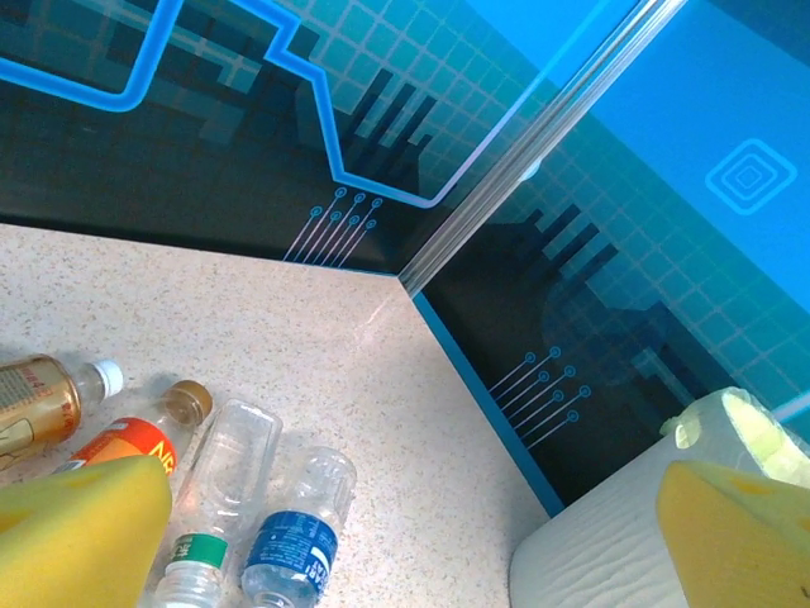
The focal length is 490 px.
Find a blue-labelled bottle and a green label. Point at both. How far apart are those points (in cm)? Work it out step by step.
Blue-labelled bottle: pixel (287, 566), depth: about 34.8 cm
Green label: pixel (193, 547), depth: about 33.4 cm
Difference across the image: about 6.5 cm
Depth difference = 34.8 - 33.4 = 1.4 cm
Distance = sqrt(difference across the image^2 + depth difference^2) = sqrt(6.5^2 + 1.4^2) = 6.6 cm
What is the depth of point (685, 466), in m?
0.08
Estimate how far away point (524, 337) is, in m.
0.80
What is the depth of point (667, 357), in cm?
66.6
